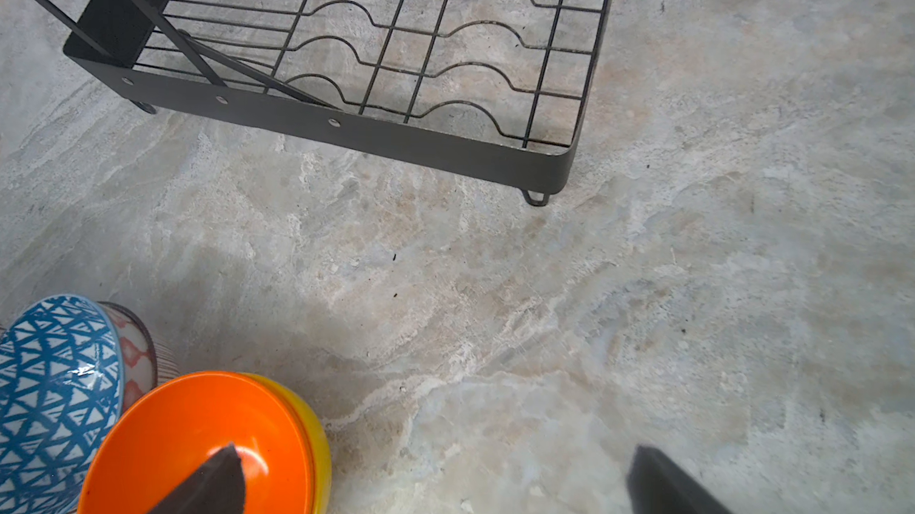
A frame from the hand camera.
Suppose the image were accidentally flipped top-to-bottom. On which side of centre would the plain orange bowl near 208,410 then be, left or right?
left
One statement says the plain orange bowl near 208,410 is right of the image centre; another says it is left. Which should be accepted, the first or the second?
the second
